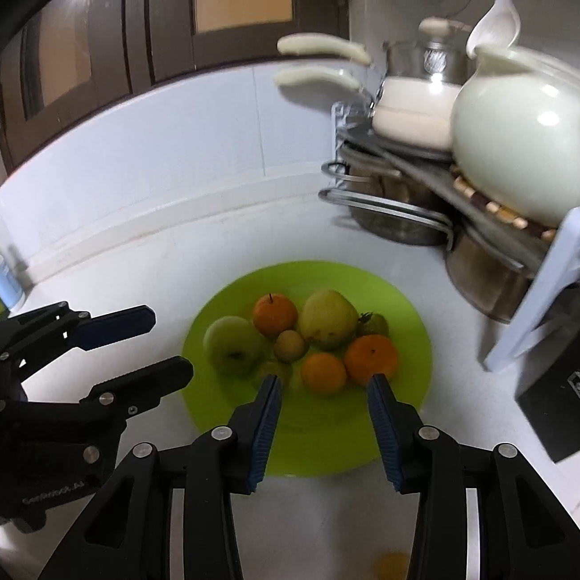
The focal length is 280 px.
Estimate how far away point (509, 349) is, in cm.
17.8
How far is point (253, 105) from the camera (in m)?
0.340
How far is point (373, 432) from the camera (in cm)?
18.1
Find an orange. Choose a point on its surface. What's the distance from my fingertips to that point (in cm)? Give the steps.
Where the fingertips would meet: pixel (326, 382), depth ≈ 12.9 cm
Orange: pixel (324, 373), depth ≈ 19.8 cm
Forward = object depth - fingertip depth = 19.8 - 12.9 = 6.9 cm
Right of the fingertips ≈ -0.1 cm
Down from the fingertips ≈ 1.2 cm
Distance = √(forward² + right² + down²) = √(6.9² + (-0.1)² + 1.2²) = 7.0 cm
